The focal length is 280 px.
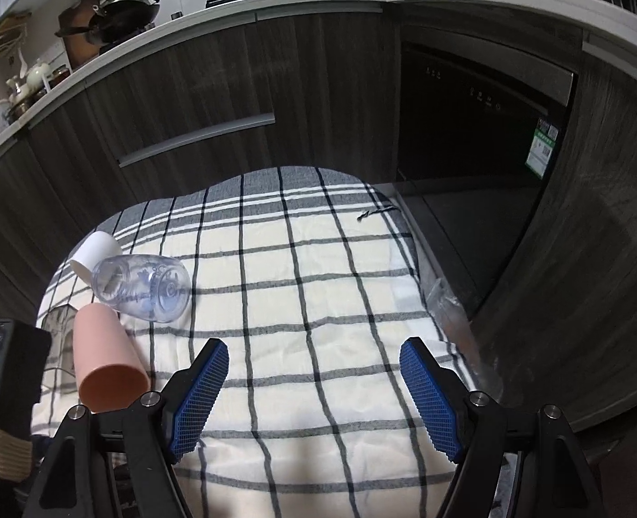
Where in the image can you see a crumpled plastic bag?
(456, 315)

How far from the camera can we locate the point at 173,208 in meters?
0.414

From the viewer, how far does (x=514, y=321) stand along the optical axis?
0.442 m

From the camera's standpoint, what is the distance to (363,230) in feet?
1.094

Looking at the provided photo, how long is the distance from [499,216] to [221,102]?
81.2 centimetres

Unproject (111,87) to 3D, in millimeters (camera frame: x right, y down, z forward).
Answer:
(-652, -555, 582)

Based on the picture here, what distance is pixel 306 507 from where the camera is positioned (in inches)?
5.86

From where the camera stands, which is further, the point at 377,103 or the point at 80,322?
the point at 377,103

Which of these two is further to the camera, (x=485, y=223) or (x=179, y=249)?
(x=485, y=223)

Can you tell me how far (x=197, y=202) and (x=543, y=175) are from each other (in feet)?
1.780

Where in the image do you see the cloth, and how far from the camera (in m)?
[310, 302], 0.275 m

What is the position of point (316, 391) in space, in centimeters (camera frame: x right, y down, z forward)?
(-0.2, 10.9, 21.5)

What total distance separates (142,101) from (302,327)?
34.75 inches

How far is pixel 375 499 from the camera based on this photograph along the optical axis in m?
0.149

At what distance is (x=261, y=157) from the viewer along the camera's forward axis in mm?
908

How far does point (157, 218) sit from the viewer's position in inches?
15.88

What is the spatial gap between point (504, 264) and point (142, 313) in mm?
584

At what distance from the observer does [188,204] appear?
1.361ft

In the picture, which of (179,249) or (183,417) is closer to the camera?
(183,417)
